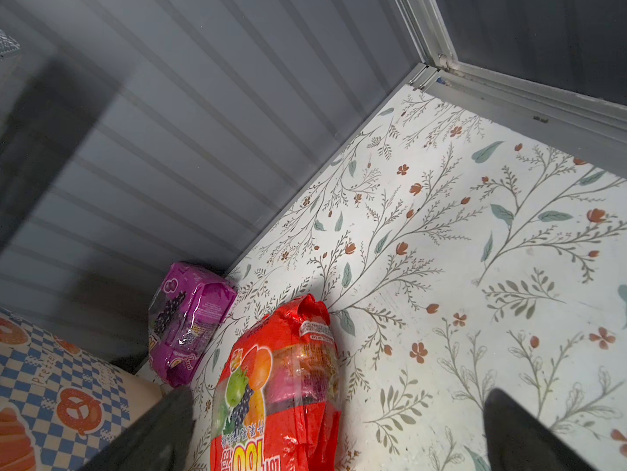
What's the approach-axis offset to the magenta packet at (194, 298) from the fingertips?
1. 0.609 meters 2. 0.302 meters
2
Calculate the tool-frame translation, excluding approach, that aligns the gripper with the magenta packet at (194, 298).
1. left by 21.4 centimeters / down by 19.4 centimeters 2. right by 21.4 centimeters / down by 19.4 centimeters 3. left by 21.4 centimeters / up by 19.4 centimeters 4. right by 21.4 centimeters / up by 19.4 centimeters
1
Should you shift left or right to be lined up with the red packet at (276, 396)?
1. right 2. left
2
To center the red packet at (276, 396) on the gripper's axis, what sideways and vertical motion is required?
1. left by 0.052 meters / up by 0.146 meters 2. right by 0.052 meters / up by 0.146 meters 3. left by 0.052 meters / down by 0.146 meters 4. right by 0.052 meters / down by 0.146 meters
3
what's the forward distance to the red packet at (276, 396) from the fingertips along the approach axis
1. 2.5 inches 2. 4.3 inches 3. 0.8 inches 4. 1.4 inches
2
